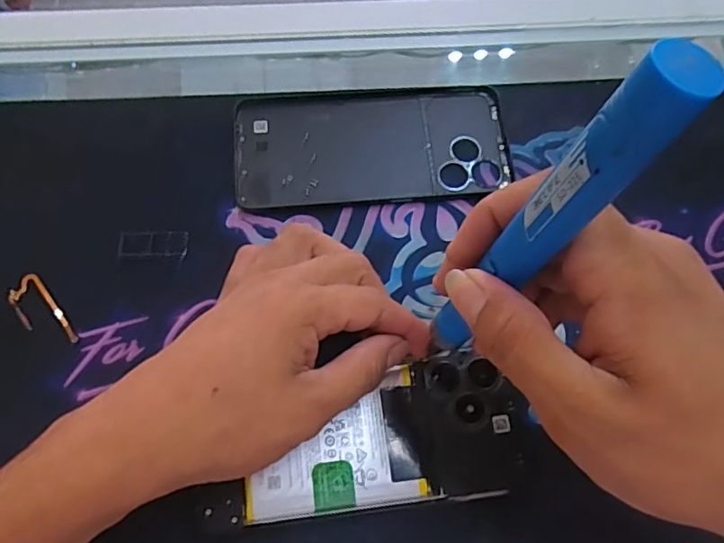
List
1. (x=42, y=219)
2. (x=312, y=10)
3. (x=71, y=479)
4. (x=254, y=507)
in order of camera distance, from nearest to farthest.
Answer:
1. (x=71, y=479)
2. (x=254, y=507)
3. (x=42, y=219)
4. (x=312, y=10)

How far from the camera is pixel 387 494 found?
27.3 centimetres

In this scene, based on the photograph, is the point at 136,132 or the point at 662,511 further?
the point at 136,132

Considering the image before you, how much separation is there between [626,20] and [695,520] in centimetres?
33.8

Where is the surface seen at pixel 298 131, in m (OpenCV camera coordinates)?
(-0.040, -0.087, 0.347)

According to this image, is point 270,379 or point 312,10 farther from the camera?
point 312,10

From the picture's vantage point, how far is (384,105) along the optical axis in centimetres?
35.8

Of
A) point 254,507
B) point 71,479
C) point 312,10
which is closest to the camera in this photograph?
point 71,479

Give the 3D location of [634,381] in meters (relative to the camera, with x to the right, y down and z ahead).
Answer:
(0.081, 0.033, 0.166)

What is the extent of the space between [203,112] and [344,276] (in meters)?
0.148

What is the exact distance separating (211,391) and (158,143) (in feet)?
0.595

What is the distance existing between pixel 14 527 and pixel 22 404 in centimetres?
10.8

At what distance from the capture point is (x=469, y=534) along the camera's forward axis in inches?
10.82

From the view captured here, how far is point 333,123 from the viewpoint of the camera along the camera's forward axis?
351 millimetres

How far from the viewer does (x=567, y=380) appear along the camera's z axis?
17.1 centimetres

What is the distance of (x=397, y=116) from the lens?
1.162 ft

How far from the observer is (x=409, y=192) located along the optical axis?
33.4cm

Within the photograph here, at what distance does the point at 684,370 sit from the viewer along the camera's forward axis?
0.162 meters

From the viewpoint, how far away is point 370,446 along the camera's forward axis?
0.279 metres

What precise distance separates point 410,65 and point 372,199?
0.134 m

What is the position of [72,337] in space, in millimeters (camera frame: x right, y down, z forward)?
(-155, 35, 299)

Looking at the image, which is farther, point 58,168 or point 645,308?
point 58,168

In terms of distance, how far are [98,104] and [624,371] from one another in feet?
1.057
